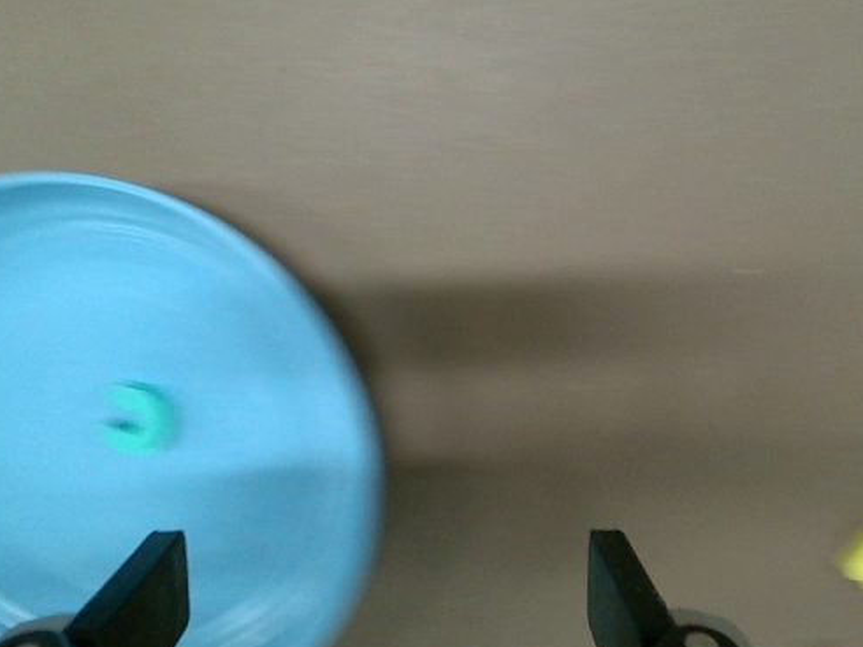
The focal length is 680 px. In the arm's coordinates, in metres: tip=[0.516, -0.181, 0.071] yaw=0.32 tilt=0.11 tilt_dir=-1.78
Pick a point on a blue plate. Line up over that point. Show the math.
Blue plate: at (97, 371)
Going straight down, the gripper lands at: (416, 421)
Offset right in the picture ≈ -0.113 m
Offset up in the picture ≈ 0.019 m
Picture right, in the arm's axes = (cos(yaw), sin(yaw)) = (cos(0.32), sin(0.32)) = (0.949, 0.315)
Picture up, in the arm's axes = (-sin(yaw), cos(yaw)) = (-0.315, 0.949)
Move = offset right * picture right + offset up * picture up = -0.113 * (0.949, 0.315) + 0.019 * (-0.315, 0.949) = (-0.113, -0.018) m
New position = tip + move = (0.516, -0.181) + (-0.113, -0.018) = (0.403, -0.199) m
Distance to move = sqrt((-0.113)^2 + (-0.018)^2) = 0.114 m
Lined up already (within 0.02 m)? 0.114 >= 0.02, so no
